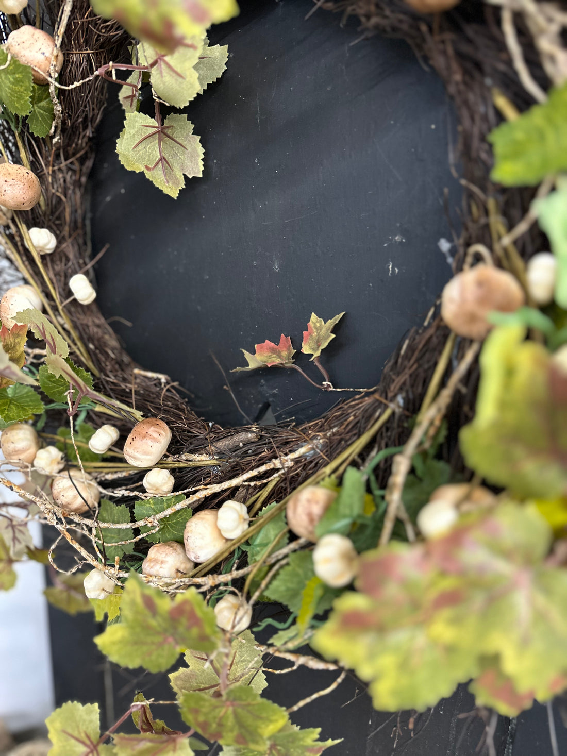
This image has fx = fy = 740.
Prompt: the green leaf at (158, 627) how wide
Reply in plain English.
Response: Something like 0.072 metres.

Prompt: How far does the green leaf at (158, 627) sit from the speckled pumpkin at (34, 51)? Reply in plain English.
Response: It comes to 0.412 metres.

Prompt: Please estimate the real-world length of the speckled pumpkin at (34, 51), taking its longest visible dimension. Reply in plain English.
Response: Roughly 0.043 metres.

